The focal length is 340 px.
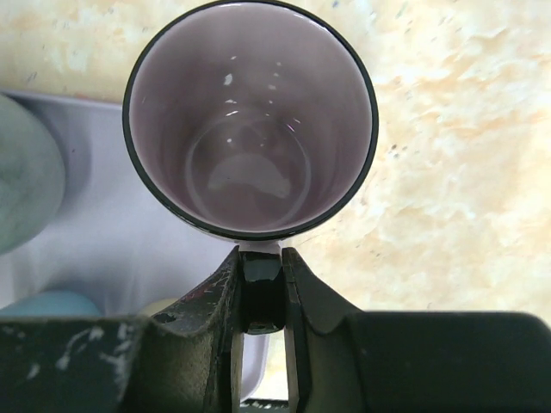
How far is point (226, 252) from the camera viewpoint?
24.4cm

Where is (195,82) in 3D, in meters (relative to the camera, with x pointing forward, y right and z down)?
(0.144, -0.034, -0.054)

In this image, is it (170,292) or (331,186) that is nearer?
(331,186)

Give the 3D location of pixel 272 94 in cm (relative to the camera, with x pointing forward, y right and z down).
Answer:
(15.8, -0.1, -5.4)

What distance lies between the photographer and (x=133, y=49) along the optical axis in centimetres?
21.0

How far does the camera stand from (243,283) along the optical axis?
10.1cm

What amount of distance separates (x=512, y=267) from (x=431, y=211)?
0.296 feet

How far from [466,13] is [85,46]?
9.77 inches

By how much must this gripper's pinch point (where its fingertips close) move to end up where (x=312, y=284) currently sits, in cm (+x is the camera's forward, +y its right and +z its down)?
(-5.2, 1.4, 0.1)

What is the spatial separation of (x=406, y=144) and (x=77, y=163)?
8.89 inches

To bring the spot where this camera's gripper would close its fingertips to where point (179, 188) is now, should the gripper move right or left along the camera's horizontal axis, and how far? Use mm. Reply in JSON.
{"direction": "left", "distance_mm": 40}

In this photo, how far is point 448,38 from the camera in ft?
0.74

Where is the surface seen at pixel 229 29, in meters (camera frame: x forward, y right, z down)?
(0.131, -0.018, -0.070)

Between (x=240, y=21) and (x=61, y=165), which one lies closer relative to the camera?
(x=240, y=21)

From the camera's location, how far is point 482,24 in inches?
8.87

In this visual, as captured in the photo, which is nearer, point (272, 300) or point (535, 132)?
point (272, 300)

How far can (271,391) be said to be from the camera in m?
0.26

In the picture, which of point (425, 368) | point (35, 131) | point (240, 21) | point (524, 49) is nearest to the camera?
point (425, 368)

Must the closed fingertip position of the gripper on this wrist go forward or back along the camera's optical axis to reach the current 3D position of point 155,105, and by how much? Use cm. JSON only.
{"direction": "back", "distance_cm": 2.0}

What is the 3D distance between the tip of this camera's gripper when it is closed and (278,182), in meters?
0.04

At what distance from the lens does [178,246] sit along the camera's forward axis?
241mm

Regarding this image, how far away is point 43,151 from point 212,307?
0.16 metres

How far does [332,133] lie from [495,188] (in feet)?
0.59

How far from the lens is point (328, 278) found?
0.26 meters

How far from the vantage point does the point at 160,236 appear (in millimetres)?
238

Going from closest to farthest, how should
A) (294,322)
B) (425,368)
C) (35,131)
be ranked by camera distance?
(425,368) → (294,322) → (35,131)

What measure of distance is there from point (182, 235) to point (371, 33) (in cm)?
18.7
